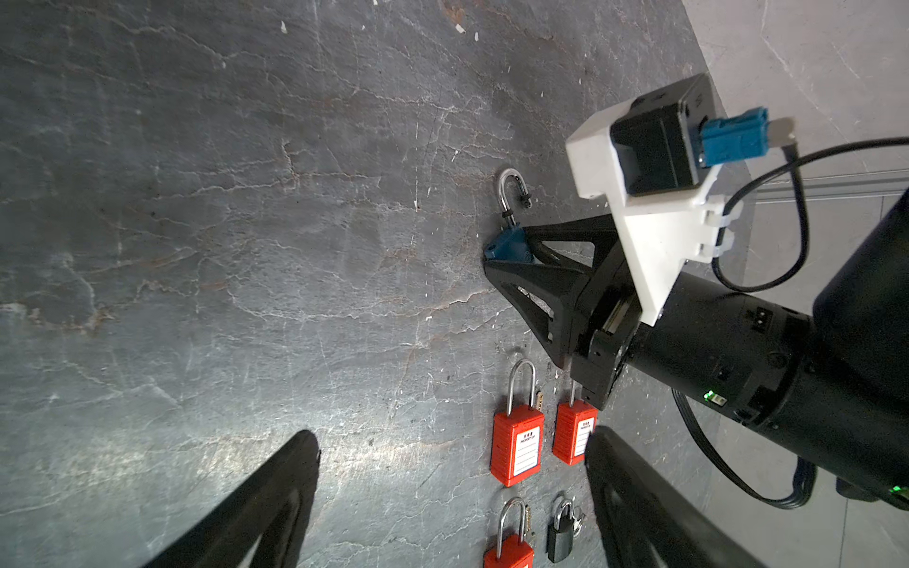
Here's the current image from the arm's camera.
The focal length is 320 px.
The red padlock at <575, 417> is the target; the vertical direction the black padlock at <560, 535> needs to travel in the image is up.
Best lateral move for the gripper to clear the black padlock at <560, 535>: left.
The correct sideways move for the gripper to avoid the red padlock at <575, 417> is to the left.
